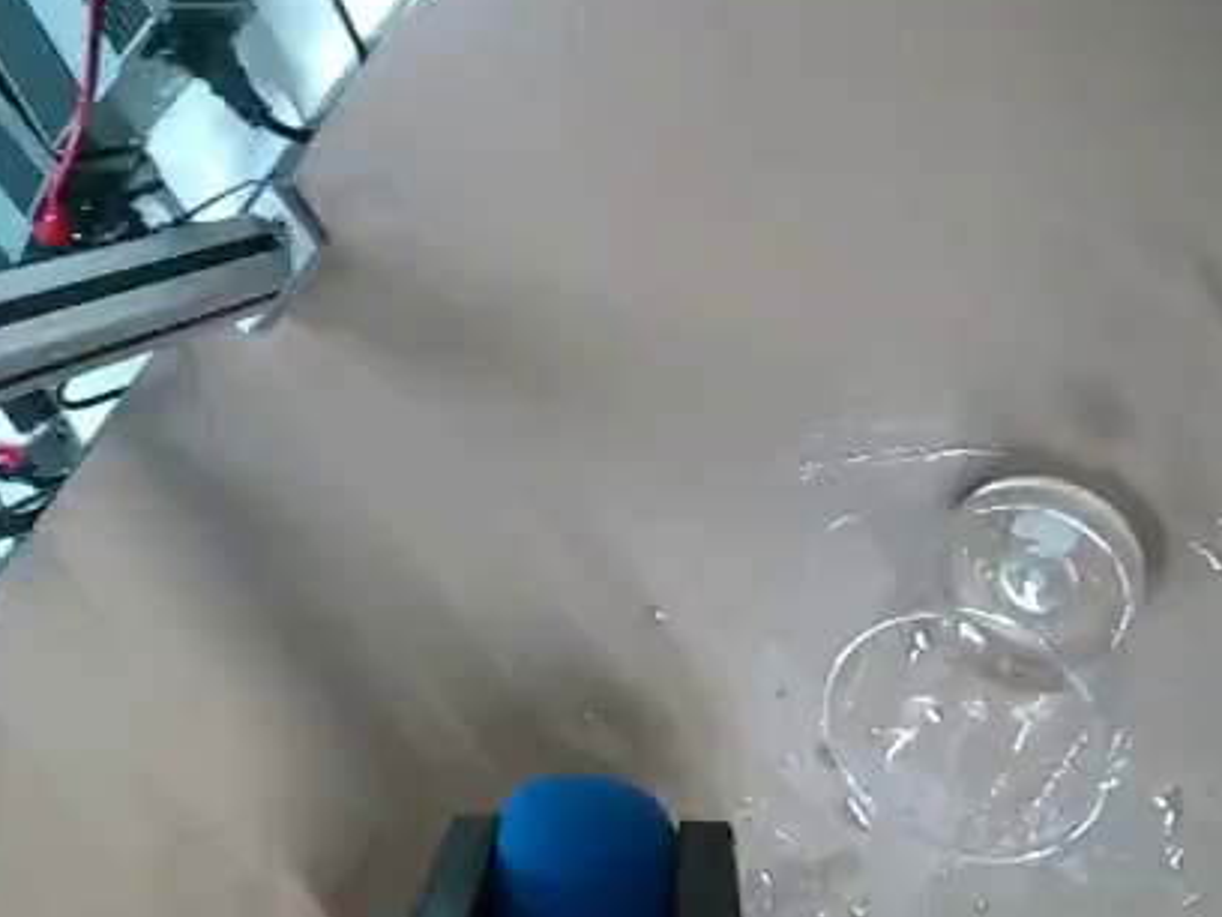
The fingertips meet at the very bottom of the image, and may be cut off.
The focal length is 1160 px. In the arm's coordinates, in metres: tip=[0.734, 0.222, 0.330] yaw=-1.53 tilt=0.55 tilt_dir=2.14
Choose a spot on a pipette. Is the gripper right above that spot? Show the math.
Pipette: pixel (582, 900)
Where the gripper would land: (1055, 317)
Offset right in the image ≈ 0.010 m (measured in the arm's xy plane; from this camera angle, the point appears left of the landing spot)
Offset up in the image ≈ 0.014 m (measured in the arm's xy plane; from this camera angle, the point appears below the landing spot)
Image right, in the arm's axes = (cos(yaw), sin(yaw)) = (cos(-1.53), sin(-1.53)) = (0.041, -0.999)
Image up, in the arm's axes = (-sin(yaw), cos(yaw)) = (0.999, 0.041)
Move = offset right × image right + offset up × image up = 0.010 × (0.041, -0.999) + 0.014 × (0.999, 0.041) = (0.014, -0.009) m
Goal = tip + move = (0.734, 0.222) + (0.014, -0.009) = (0.748, 0.213) m
Distance to move = √(0.014² + (-0.009)²) = 0.017 m
Lined up (within 0.02 m)? 0.017 < 0.02, so yes
